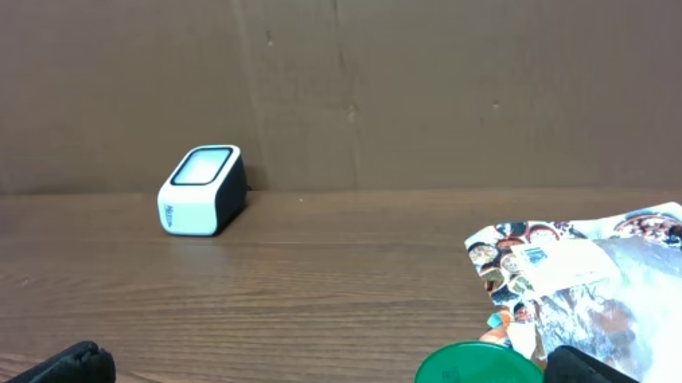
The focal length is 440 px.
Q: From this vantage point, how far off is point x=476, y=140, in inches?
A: 23.5 in
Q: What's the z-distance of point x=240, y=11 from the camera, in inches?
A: 24.1 in
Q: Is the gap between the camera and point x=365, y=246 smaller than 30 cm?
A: nope
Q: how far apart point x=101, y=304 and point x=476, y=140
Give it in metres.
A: 0.501 m
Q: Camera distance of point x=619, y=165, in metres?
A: 0.561 m
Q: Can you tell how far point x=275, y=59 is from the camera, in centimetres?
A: 62.6 cm
